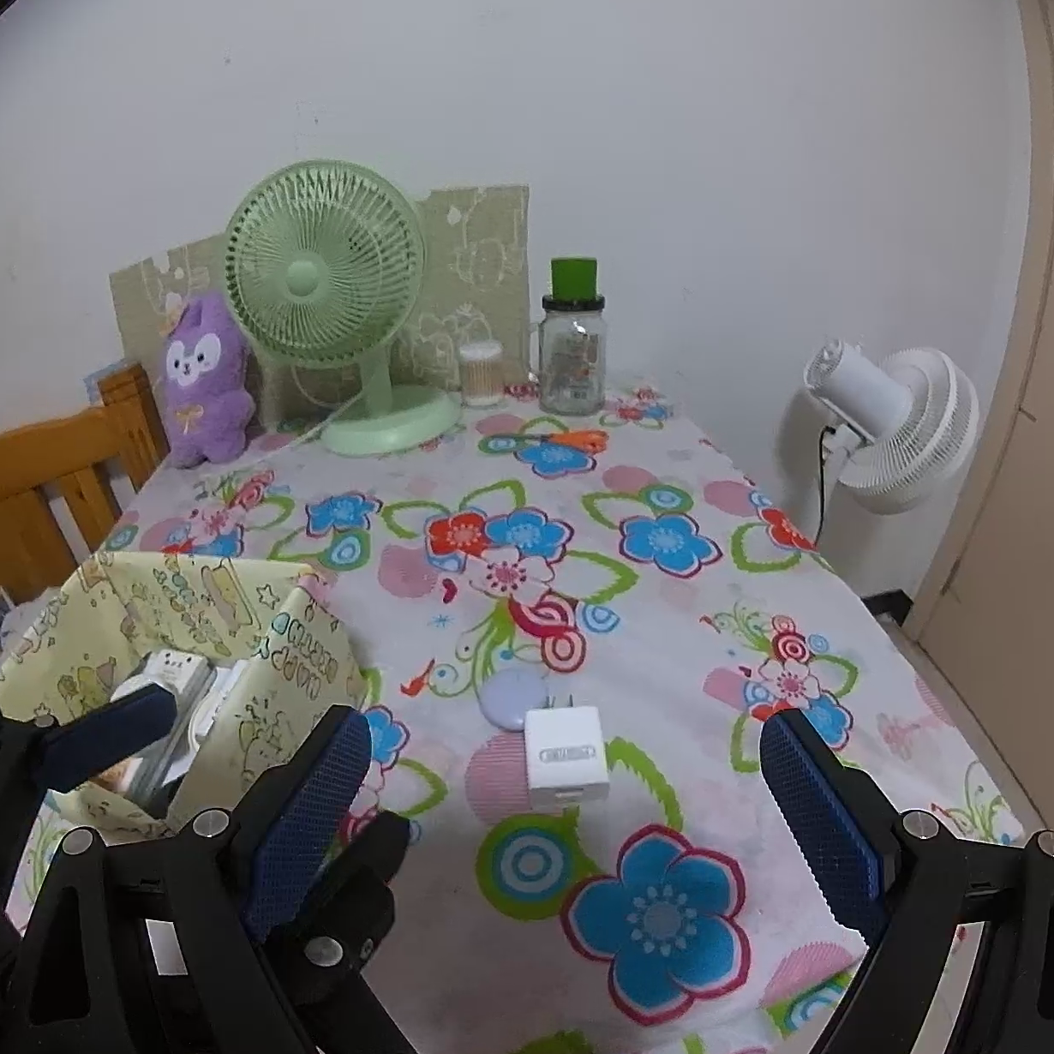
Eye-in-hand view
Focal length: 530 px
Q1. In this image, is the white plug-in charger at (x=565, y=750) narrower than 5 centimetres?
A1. Yes.

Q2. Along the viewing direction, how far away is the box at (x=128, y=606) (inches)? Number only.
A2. 10.6

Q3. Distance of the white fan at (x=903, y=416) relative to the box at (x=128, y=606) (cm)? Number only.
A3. 91.5

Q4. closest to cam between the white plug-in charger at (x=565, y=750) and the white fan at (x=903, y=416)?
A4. white plug-in charger

